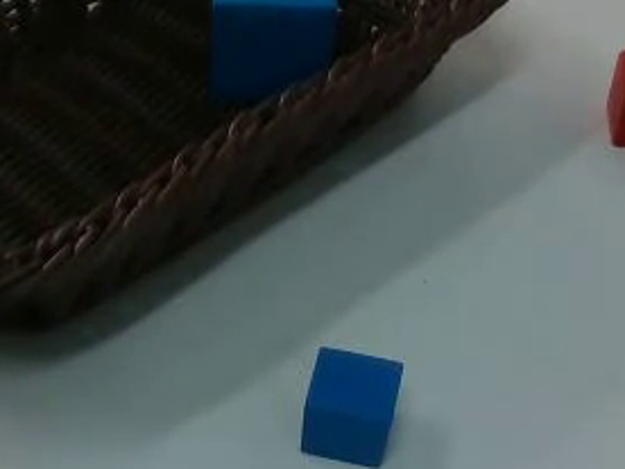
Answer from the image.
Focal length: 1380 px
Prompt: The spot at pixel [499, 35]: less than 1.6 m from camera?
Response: yep

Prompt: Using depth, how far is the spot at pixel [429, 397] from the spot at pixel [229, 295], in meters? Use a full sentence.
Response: Between the spot at pixel [429, 397] and the spot at pixel [229, 295], the distance is 0.087 m.

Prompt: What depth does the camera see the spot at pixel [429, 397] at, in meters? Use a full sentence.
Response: The distance between the lens and the spot at pixel [429, 397] is 0.500 m.

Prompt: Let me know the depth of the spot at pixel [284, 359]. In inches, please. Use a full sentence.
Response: The distance between the lens and the spot at pixel [284, 359] is 20.0 in.

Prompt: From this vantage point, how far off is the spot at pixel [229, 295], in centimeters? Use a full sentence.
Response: The spot at pixel [229, 295] has a depth from the camera of 53.0 cm.

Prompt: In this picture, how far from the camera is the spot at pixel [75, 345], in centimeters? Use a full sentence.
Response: Relative to the camera, the spot at pixel [75, 345] sits at a depth of 50.6 cm.

